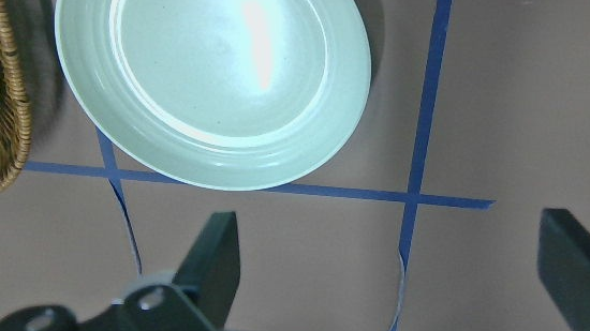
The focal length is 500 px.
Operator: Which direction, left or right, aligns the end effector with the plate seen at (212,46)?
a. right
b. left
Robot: b
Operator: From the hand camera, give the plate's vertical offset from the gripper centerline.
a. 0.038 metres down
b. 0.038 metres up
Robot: b
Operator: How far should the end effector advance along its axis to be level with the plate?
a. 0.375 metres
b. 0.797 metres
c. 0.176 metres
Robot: c
